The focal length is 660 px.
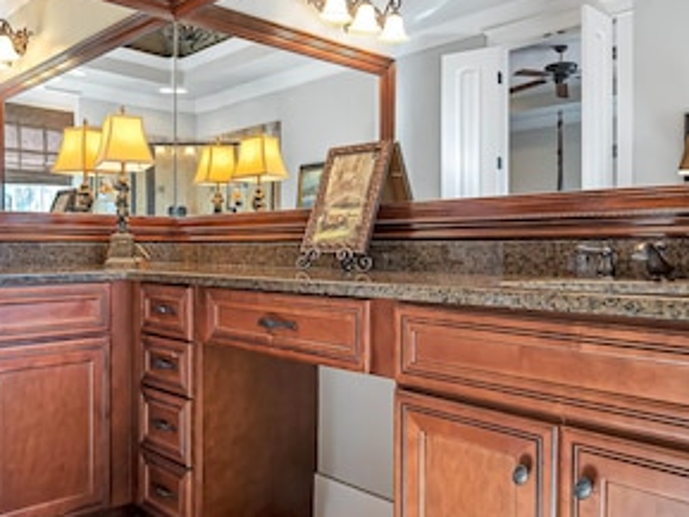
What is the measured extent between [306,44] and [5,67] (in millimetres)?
1174

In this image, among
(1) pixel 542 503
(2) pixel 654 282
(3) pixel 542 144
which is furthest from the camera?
(3) pixel 542 144

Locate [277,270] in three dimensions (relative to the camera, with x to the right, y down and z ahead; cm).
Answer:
(-23, 3, 219)

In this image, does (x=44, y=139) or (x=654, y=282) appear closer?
(x=654, y=282)

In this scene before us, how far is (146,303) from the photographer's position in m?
2.21

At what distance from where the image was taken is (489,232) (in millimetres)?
1910

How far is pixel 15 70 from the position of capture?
7.83 ft

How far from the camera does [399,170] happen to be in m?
2.13

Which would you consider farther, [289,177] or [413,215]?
[289,177]

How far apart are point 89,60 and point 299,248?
4.04ft

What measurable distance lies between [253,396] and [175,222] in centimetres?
104

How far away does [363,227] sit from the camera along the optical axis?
2.06 meters

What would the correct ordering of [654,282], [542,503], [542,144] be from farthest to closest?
[542,144]
[654,282]
[542,503]

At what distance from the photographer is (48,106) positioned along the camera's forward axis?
2501 mm

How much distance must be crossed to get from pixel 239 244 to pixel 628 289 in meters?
1.62

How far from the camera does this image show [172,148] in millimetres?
2840

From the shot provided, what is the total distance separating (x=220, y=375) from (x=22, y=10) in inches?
63.9

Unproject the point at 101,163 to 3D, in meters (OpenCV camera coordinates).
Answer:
(-1.04, -0.41, 2.65)

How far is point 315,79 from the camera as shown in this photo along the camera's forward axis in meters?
2.38

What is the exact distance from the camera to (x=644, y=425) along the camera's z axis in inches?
45.8

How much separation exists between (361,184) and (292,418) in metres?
0.86

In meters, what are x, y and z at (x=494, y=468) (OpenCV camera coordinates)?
(0.28, 0.40, 1.36)

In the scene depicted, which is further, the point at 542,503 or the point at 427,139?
the point at 427,139
